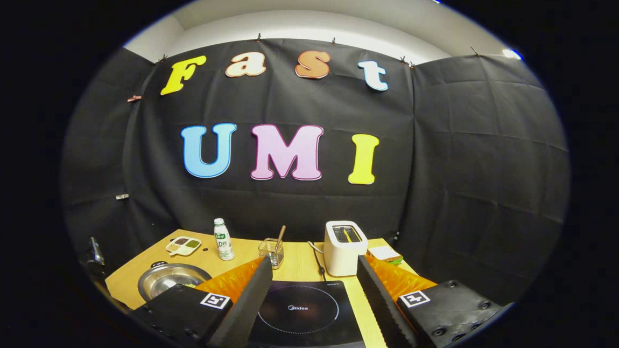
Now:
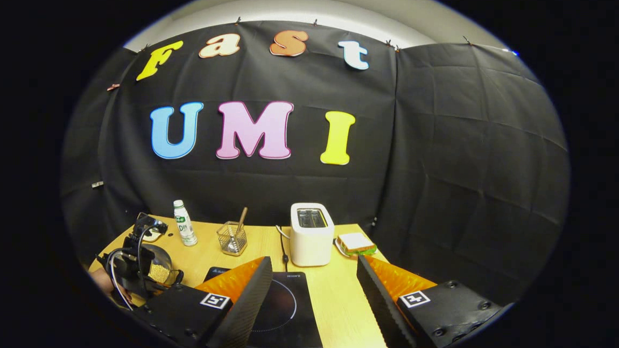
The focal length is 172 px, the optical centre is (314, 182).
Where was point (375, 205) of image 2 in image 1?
[398, 220]
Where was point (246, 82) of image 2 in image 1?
[276, 105]
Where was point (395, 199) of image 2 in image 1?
[417, 213]
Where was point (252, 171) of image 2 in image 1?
[285, 191]
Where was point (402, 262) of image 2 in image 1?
[424, 271]
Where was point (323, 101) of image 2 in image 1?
[349, 124]
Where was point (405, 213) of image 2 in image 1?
[426, 226]
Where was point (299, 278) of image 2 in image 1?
[337, 286]
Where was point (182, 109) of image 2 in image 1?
[214, 129]
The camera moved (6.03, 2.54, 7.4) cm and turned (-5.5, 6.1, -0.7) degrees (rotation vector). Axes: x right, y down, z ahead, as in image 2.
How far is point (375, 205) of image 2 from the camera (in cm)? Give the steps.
Same point in image 1: (398, 220)
Lens distortion: too large to triangulate
Estimated depth ≈ 105.8 cm
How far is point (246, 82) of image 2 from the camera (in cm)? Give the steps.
Same point in image 1: (276, 105)
Lens distortion: too large to triangulate
Estimated depth ≈ 67.5 cm
